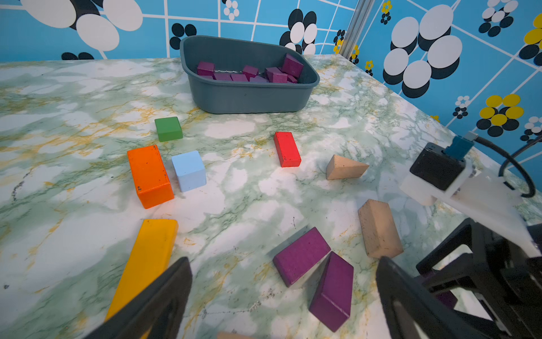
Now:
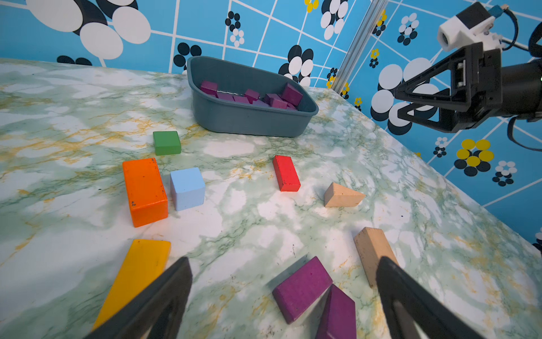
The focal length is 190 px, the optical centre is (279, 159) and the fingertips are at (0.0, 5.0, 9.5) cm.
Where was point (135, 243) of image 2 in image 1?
[145, 223]
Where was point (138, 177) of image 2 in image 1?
[142, 164]
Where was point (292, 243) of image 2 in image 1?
[292, 215]
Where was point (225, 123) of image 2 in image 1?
[223, 103]
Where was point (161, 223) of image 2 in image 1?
[169, 204]
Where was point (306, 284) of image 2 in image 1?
[304, 252]
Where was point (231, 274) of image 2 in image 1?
[234, 246]
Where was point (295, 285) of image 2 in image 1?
[293, 254]
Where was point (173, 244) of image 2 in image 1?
[180, 222]
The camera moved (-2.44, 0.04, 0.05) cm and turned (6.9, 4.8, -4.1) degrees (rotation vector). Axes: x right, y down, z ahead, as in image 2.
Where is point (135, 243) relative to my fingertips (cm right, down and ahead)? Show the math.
Match in image 1: (145, 223)
Lens distortion: small
Corrected for the turn = (145, 223) rotated by (-6.9, -4.8, 4.1) degrees = (106, 243)
Parallax in x = 106 - 135 = -29 px
Pixels from centre = 106 - 279 = -173 px
Depth = (focal length * move right - pixels from centre * move ahead) / parallax = (190 * (-2.44) - (-173) * 0.05) / (-29) = (-463.6 - (-8.65)) / (-29) = -454.95 / (-29) = 15.7 cm
Right of the camera ~ -12.0 cm
Down from the camera ~ 6.6 cm
From the fingertips = (right, down, depth) - fingertips = (-12.0, 6.6, 15.7) - (0.0, 5.0, 9.5) = (-12.0, 1.6, 6.2) cm
Between the fingers? no
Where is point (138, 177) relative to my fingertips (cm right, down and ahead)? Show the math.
Match in image 1: (142, 164)
Lens distortion: small
Corrected for the turn = (142, 164) rotated by (-6.9, -4.8, 4.1) degrees = (114, 177)
Parallax in x = 114 - 138 = -24 px
Pixels from centre = 114 - 279 = -165 px
Depth = (focal length * move right - pixels from centre * move ahead) / parallax = (190 * (-2.44) - (-165) * 0.05) / (-24) = (-463.6 - (-8.25)) / (-24) = -455.35 / (-24) = 19.0 cm
Right of the camera = (x - centre x) * depth / focal length = (138 - 279) * 19.0 / 190 = -14.1 cm
Down from the camera = (y - centre y) * depth / focal length = (177 - 159) * 19.0 / 190 = 1.8 cm
From the fingertips = (right, down, depth) - fingertips = (-14.1, 1.8, 19.0) - (0.0, 5.0, 9.5) = (-14.1, -3.2, 9.5) cm
Between the fingers? no
